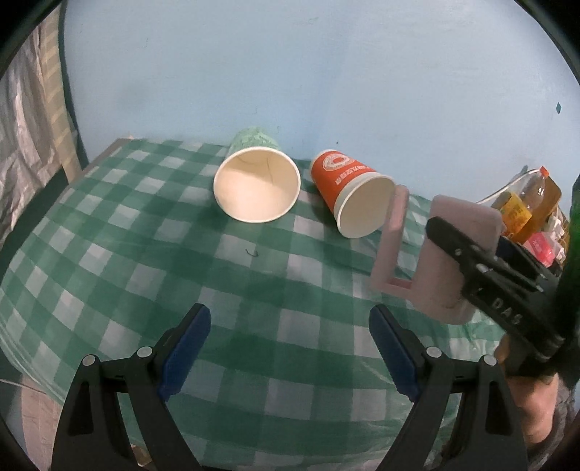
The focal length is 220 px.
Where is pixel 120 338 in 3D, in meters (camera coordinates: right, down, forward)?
(-0.135, 0.076, 0.129)

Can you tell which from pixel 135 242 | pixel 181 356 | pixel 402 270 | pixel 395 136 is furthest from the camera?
pixel 395 136

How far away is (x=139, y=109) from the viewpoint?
0.905 ft

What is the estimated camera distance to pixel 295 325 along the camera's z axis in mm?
180

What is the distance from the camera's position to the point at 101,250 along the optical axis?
0.170 m

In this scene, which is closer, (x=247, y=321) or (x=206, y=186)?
(x=247, y=321)

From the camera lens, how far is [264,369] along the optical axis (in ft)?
0.492

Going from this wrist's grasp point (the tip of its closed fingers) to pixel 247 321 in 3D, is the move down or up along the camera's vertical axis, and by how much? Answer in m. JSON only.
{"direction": "down", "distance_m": 0.028}

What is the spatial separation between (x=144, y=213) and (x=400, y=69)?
409mm

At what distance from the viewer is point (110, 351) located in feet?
0.392

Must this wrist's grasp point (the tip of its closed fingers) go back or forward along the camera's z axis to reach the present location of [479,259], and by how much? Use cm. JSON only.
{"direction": "back", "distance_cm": 3.6}

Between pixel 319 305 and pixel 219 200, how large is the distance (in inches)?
5.59

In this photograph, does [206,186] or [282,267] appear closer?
[282,267]

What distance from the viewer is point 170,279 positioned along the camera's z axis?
0.176 meters

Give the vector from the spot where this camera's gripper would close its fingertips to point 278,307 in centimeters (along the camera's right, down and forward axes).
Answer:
(-0.8, 2.0, 5.7)

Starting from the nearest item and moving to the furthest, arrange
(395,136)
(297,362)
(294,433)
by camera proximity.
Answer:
(294,433), (297,362), (395,136)

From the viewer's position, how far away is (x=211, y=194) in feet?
0.844

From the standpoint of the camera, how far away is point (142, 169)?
259mm

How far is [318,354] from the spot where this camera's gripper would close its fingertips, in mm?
72

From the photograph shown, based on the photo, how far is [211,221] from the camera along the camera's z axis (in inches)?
9.04

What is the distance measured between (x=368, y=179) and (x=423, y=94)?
0.766 ft

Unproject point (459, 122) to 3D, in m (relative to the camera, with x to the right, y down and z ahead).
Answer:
(0.320, -0.227, 0.275)

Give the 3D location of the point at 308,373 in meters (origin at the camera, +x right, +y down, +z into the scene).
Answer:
(0.016, 0.102, 0.155)

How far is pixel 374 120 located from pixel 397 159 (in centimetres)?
9.2

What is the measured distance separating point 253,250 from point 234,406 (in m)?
0.145

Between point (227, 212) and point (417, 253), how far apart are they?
0.263m

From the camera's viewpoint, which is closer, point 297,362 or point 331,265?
point 297,362
